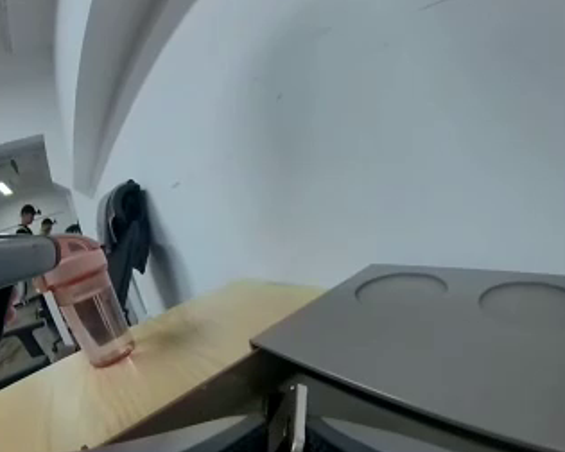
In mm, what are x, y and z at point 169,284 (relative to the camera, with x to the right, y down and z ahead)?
(-478, 230, 1075)

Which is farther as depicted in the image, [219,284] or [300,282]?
[219,284]

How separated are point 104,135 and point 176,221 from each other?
100.7cm

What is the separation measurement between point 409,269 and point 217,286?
55.4cm

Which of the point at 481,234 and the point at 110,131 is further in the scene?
the point at 110,131

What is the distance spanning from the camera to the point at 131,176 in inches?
44.05

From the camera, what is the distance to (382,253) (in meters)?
0.324

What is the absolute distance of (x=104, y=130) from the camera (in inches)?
53.11

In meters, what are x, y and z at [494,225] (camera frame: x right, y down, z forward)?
(0.204, -0.011, 0.225)

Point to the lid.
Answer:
[488,363]

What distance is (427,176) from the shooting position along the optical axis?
26.9 centimetres

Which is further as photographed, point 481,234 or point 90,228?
point 90,228

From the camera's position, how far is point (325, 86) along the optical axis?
1.118 ft

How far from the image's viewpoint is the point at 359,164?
0.328 m

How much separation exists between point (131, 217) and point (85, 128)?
0.747 m

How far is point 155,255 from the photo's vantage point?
112.6 centimetres

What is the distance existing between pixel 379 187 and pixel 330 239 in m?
0.107

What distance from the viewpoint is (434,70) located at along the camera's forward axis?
24.1cm
